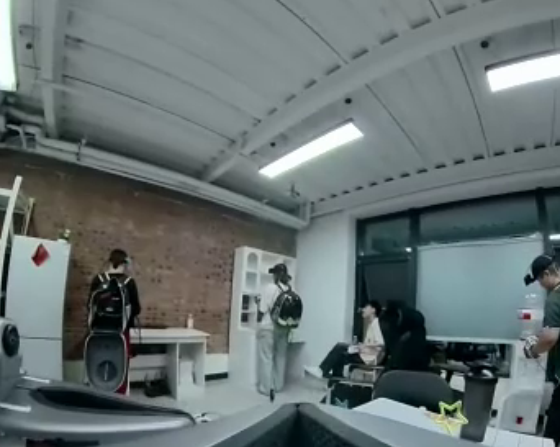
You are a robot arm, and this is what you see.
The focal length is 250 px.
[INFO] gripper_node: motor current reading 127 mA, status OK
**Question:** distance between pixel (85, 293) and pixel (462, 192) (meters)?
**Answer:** Approximately 4.60 m.

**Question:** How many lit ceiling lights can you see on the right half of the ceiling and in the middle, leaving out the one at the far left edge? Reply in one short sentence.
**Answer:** I can see two lit ceiling lights there.

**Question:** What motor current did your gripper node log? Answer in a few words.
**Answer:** 127 mA

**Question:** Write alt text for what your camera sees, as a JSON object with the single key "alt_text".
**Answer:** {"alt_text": "Wide-angle view of a room with a brick wall, a white corrugated ceiling and several people, some standing and some seated near a large window."}

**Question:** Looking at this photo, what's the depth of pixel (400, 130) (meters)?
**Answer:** I'd say 2.39 m.

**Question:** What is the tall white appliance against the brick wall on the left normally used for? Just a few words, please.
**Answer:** Keeping food cold

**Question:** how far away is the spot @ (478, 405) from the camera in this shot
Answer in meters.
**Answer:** Depth: 0.40 m.

